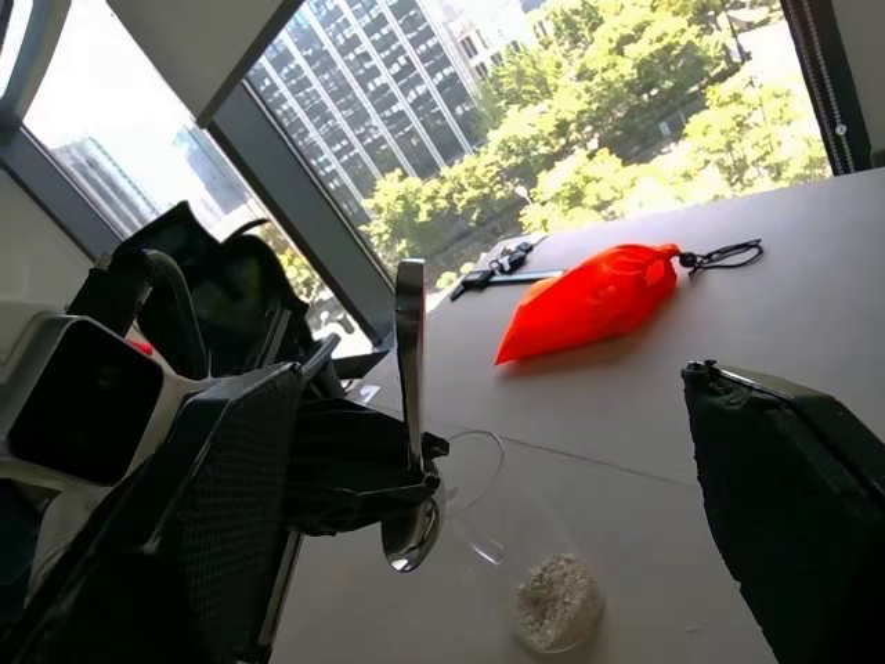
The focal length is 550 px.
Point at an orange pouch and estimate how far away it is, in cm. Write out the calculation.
Pixel: (596, 296)
Endpoints: (603, 251), (639, 325)
Size in the image = √((639 - 603)² + (325 - 251)²) = 82 px
Actual size ≈ 8.0 cm
Depth = focal length × actual size / size in the image = 550 × 8.0 / 82 = 53.7 cm
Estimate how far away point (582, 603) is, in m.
0.33
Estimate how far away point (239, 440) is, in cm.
7.5
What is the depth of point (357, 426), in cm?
15.8
